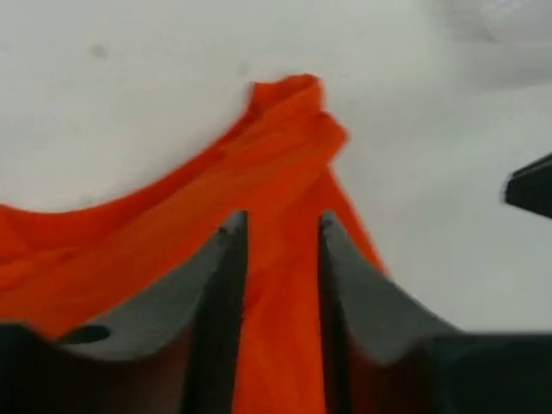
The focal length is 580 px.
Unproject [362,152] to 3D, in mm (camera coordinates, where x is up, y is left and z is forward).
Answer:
(39, -62, 407)

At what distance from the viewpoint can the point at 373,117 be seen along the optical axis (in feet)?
1.368

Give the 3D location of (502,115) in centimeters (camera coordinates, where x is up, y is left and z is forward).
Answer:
(8.1, -20.1, 49.6)

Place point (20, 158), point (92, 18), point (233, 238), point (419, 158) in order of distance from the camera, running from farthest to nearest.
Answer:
point (419, 158), point (92, 18), point (20, 158), point (233, 238)

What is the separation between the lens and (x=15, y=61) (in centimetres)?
29.7

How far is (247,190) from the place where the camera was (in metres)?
0.326

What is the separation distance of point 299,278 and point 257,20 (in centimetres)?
17.2

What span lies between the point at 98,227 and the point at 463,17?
1.206ft

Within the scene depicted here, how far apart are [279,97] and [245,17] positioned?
6.0 cm

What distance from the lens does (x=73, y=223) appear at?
0.954 ft

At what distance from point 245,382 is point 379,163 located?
0.184 m

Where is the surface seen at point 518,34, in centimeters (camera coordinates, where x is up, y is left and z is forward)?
(14.2, -20.0, 45.5)

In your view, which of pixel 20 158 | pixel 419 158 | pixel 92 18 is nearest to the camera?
pixel 20 158

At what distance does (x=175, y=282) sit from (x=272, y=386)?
0.231 metres

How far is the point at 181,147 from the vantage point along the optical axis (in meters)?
0.337

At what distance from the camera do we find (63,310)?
27.0 cm

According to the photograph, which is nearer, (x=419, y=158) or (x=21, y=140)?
(x=21, y=140)

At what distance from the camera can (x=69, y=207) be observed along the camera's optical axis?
0.987ft

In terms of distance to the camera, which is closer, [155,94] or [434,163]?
[155,94]

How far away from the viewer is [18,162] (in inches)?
11.49

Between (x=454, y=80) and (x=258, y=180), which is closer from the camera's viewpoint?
(x=258, y=180)

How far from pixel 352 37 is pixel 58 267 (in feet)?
0.858

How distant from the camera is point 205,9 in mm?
359
